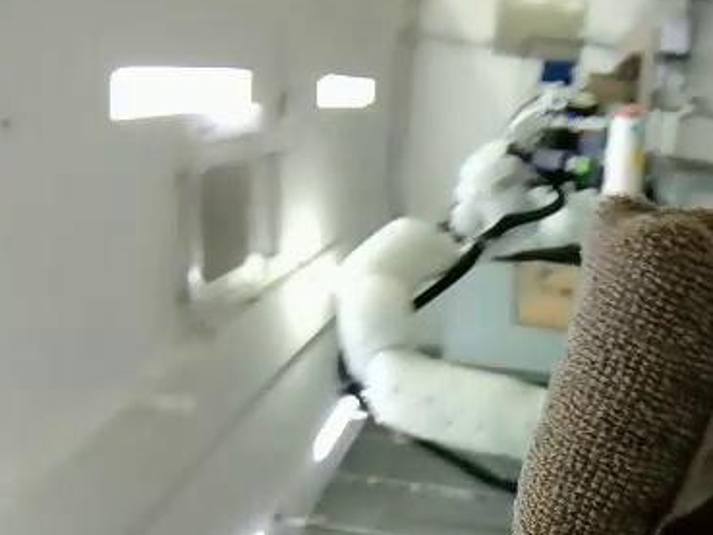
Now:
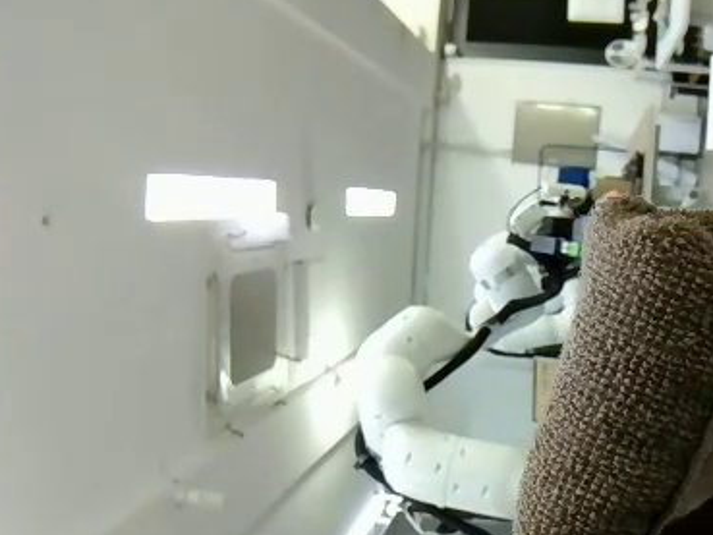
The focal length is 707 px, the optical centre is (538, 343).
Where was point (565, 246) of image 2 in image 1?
[570, 162]
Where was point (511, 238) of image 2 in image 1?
[509, 149]
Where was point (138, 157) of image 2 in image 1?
[104, 51]
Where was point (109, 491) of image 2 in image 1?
[77, 404]
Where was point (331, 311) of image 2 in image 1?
[305, 205]
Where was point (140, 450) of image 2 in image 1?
[108, 359]
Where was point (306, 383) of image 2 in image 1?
[280, 278]
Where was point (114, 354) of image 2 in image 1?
[81, 261]
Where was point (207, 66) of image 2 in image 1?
out of view
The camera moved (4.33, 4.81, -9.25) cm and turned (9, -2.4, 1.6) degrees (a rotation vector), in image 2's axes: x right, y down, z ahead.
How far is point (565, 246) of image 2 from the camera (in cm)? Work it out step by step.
In image 1: (570, 162)
Lens distortion: small
Without the rotation = (570, 162) rotated by (-9, 2.4, -1.6) degrees = (595, 275)
Shift in x = 595 − 565 = 30 px
Pixels from centre = 595 − 538 = 57 px
Depth = (focal length × move right − pixels from centre × move ahead) / shift = (707 × 4.33 − 57 × (-9.25)) / 30 = (3061.31 − (-527.25)) / 30 = 3588.56 / 30 = 119.6 cm
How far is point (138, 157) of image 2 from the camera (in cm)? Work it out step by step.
In image 1: (104, 51)
Lens distortion: too large to triangulate
Estimated depth ≈ 222.6 cm
